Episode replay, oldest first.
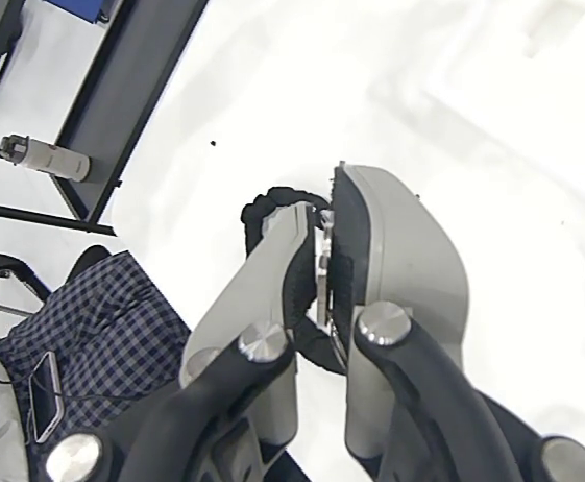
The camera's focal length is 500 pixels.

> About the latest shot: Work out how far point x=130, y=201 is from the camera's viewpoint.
It's roughly 79.6 cm from the lens.
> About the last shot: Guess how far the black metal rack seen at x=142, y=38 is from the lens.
The black metal rack seen at x=142, y=38 sits about 126.9 cm away.
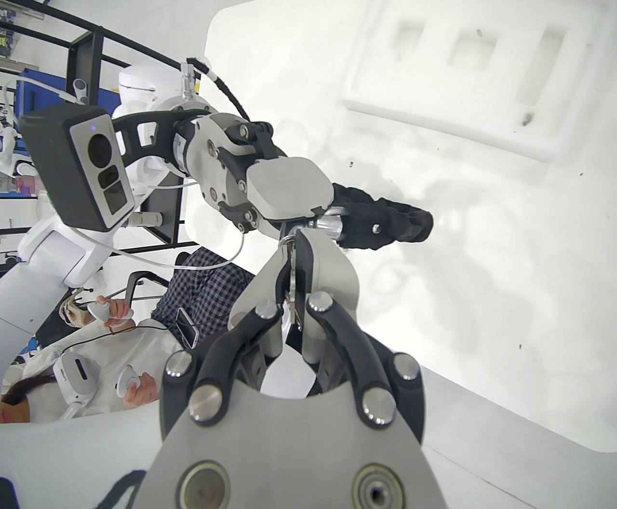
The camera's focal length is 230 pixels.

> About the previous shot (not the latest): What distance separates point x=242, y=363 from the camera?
8.4 cm.
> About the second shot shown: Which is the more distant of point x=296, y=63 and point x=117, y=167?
Point x=296, y=63 is the more distant one.
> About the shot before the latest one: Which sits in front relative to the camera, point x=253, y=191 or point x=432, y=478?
Point x=432, y=478, by the look of it.
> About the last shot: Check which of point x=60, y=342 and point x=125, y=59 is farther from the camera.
The farther one is point x=125, y=59.
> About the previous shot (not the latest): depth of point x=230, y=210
Approximately 64.5 cm.
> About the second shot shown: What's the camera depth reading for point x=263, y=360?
About 8.6 cm from the camera.
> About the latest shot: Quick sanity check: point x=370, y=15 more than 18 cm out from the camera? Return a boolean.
true
